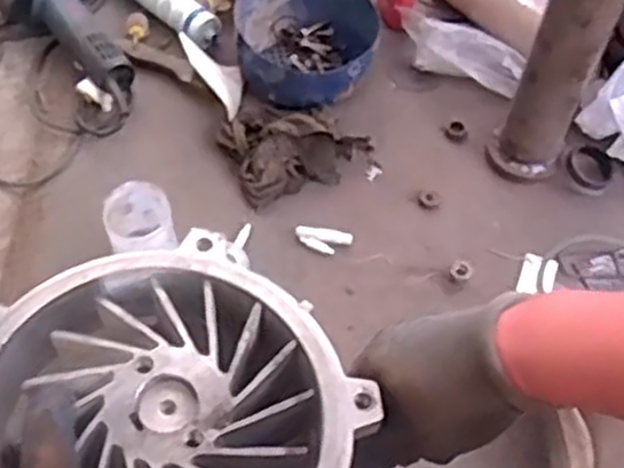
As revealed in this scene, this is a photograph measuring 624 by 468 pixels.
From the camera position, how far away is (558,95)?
977mm

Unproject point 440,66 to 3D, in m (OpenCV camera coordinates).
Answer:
(0.179, -0.233, 1.181)

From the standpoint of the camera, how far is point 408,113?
117.7 centimetres

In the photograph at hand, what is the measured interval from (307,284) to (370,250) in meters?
0.10

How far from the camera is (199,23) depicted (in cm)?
118.8

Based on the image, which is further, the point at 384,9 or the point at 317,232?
the point at 384,9

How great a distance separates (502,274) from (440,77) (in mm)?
321

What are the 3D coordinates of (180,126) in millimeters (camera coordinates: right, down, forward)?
(-177, -144, 1115)

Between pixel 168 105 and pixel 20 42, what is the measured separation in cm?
27.3

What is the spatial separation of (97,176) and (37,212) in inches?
3.52

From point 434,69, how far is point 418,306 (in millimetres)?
375

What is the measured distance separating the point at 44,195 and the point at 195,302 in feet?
2.23

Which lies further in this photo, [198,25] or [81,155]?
[198,25]

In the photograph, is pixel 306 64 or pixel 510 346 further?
pixel 306 64

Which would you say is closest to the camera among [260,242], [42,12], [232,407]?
[232,407]

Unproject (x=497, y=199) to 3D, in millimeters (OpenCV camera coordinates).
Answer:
(239, -44, 1078)

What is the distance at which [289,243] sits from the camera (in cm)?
102.5

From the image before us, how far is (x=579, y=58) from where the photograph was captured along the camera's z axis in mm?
930

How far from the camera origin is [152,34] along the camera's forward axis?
1.22m

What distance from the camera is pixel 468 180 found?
1104mm

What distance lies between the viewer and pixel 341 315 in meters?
0.98

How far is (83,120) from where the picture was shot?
1112mm

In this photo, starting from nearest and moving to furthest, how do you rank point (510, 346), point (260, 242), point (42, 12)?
point (510, 346) → point (260, 242) → point (42, 12)
